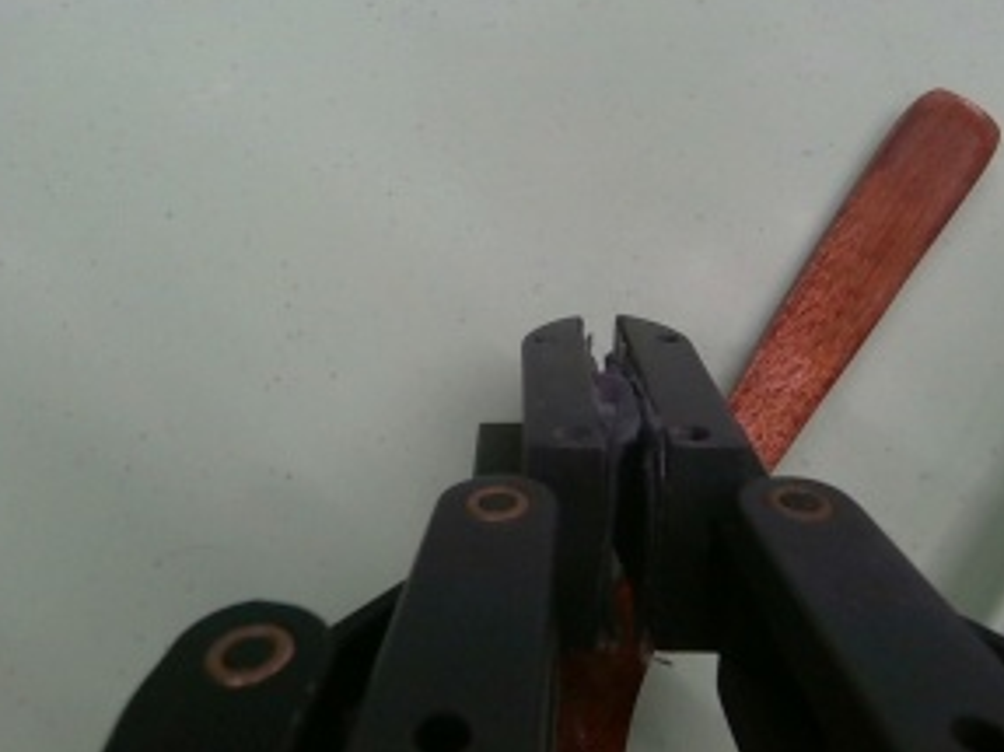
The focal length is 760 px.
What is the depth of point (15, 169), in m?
0.138
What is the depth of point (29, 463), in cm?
12.1
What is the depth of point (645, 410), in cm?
8.2
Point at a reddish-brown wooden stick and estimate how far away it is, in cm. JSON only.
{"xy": [914, 187], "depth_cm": 12.5}
